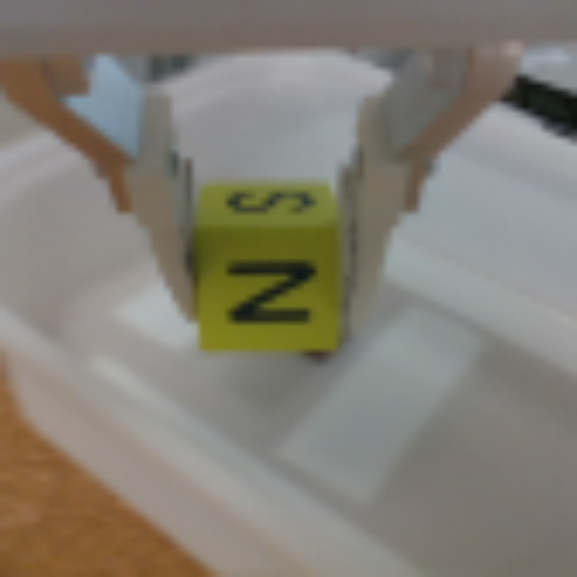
The distance from the camera to the point at (x=236, y=463) is 13.5 in.
Along the camera's viewing axis, the point at (x=546, y=230) is 16.0 in out.
Between the point at (x=65, y=291) and the point at (x=532, y=546), the distance is 10.6 in.
Comparing how far the point at (x=133, y=367) and the point at (x=85, y=436) are from the camera, the farther is the point at (x=133, y=367).
Measured from the camera, the farther of the point at (x=532, y=546) and the point at (x=312, y=140) is the point at (x=312, y=140).
Looking through the camera, the point at (x=65, y=291) is about 15.7 in away.
The estimated distance from the point at (x=85, y=436) to the point at (x=236, y=463) is 2.8 in.
